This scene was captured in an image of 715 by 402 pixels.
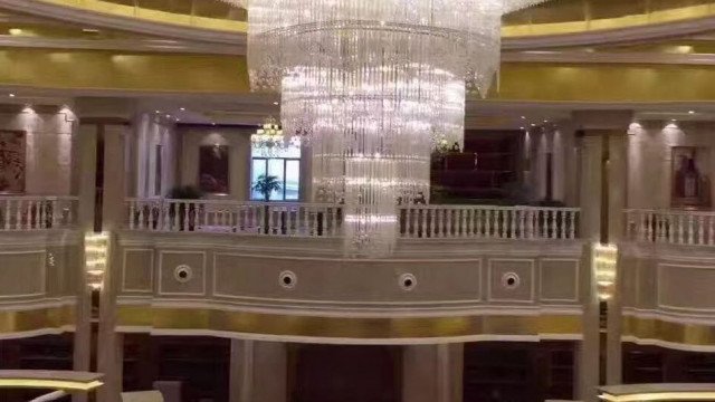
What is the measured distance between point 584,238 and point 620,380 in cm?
174

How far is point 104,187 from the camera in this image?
37.0 ft

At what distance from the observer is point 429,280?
1123 centimetres

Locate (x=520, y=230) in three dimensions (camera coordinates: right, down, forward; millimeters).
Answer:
(1919, 350, 11562)

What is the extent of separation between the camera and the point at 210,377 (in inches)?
602

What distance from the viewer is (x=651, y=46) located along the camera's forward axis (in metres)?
10.1

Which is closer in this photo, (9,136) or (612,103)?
(612,103)

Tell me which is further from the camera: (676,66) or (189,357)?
(189,357)

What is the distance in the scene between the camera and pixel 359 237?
7094 millimetres

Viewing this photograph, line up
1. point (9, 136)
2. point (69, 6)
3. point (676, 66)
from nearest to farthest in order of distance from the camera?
point (69, 6), point (676, 66), point (9, 136)

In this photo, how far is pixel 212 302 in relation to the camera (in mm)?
11422

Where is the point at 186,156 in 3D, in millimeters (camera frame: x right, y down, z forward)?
(-2818, -725, 16094)

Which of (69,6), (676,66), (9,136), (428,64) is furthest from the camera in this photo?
(9,136)

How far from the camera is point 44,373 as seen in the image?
21.8ft

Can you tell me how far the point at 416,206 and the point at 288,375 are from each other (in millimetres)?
3942

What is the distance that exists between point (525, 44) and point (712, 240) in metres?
3.22

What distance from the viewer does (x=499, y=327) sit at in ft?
37.7

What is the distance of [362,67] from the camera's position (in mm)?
5812

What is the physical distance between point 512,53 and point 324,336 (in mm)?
3773

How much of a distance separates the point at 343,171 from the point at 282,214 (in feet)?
15.2

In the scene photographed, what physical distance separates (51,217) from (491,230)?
5145 mm

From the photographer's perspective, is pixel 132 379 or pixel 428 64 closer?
pixel 428 64

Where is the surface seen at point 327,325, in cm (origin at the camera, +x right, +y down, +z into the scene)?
(-34, 141, 1109)
